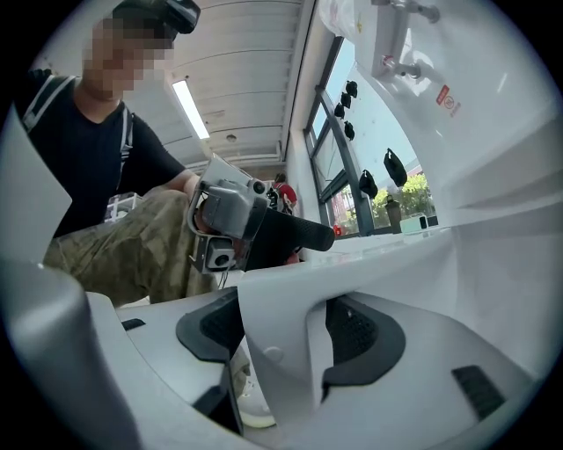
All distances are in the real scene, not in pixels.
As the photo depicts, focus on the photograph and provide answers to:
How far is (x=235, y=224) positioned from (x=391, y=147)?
115.7cm

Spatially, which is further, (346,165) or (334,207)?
(334,207)

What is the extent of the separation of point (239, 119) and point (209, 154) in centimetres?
124.0

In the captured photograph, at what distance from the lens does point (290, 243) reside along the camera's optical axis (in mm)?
147

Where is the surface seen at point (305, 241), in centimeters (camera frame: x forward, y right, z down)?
(13.6, 1.7, 1.7)

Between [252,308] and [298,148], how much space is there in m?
2.606

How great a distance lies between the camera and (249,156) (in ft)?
9.372

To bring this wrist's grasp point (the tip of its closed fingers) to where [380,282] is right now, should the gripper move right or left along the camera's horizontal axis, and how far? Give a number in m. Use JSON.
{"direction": "right", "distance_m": 0.068}

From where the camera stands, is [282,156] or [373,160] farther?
[282,156]

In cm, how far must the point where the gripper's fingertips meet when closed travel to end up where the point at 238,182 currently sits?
14.1

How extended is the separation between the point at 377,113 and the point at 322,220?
5.066 feet

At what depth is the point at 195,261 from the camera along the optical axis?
0.152 m

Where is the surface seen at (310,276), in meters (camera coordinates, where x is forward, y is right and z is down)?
(0.067, 0.011, 0.027)

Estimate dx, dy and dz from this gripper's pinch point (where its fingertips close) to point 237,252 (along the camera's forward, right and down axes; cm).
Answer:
(5.7, -6.0, -1.8)

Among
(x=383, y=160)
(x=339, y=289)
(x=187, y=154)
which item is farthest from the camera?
(x=187, y=154)

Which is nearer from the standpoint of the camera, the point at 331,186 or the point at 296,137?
the point at 331,186

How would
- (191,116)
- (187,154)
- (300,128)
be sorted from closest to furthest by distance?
(191,116) < (300,128) < (187,154)

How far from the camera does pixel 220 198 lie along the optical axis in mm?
85

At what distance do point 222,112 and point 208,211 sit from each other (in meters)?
3.016

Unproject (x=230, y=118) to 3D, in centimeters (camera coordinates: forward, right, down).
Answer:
(207.3, -113.5, -210.5)

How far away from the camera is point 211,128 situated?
2.204 meters

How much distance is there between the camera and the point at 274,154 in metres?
2.961

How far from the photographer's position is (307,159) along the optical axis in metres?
2.208

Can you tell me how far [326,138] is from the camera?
1.598m

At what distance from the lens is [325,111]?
1.329 metres

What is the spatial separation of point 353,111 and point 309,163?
4.060 ft

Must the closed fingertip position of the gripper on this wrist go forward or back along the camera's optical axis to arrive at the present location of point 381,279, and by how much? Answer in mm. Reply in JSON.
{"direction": "back", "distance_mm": 32}
